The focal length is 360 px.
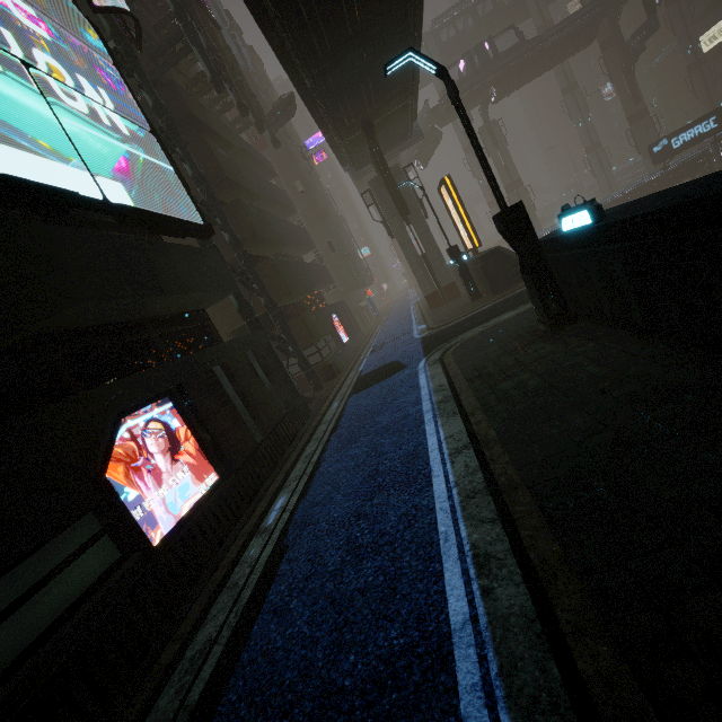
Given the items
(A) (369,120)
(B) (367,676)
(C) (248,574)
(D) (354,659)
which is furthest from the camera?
(A) (369,120)

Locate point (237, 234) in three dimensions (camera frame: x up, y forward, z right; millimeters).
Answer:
(5922, 16844, -5764)

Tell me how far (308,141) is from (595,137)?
5308cm

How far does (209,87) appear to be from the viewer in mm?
19875

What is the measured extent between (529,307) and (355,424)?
22.7ft

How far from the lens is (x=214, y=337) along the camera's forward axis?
12102 mm

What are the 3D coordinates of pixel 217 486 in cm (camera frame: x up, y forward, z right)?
(-247, 709, -283)

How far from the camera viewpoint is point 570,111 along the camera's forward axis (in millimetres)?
53688

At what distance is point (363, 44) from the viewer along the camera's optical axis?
13500 mm

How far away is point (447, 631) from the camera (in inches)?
119

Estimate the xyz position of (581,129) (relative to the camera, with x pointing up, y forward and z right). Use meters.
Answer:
(34.58, 53.84, 32.90)

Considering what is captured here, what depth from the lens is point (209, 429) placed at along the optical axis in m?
7.56

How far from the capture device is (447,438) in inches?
245

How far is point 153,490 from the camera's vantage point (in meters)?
5.93

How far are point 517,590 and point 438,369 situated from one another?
302 inches

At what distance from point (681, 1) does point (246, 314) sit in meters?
76.1

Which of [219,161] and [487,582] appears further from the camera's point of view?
[219,161]

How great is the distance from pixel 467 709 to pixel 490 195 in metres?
65.0

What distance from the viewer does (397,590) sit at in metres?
3.70

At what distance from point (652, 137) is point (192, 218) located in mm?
57280

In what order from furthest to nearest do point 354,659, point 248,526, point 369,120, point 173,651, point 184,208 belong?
point 369,120
point 184,208
point 248,526
point 173,651
point 354,659

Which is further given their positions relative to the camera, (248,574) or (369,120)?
(369,120)

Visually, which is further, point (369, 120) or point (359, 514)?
point (369, 120)
